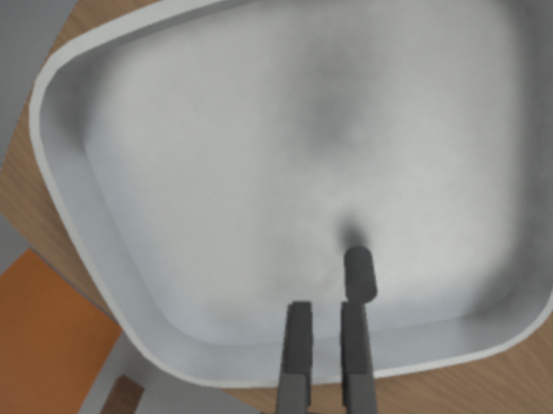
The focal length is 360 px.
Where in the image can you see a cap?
[359, 274]

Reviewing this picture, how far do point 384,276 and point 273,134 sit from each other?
0.107 metres

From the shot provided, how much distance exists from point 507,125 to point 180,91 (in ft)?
0.557

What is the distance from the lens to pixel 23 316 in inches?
53.84

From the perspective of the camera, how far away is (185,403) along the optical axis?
2039 millimetres

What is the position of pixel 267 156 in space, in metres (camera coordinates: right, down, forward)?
(-0.005, -0.026, 0.185)

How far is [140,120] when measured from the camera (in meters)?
0.186

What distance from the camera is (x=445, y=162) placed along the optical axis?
17.2 centimetres

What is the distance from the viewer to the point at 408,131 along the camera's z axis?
0.168 m

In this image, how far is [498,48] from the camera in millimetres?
141

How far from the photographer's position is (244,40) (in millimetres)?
160

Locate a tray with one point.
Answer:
[325, 157]

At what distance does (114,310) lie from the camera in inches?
8.26

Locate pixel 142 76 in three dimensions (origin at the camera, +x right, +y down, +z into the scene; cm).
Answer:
(-7.2, -6.7, 17.4)

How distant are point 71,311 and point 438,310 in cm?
183.4
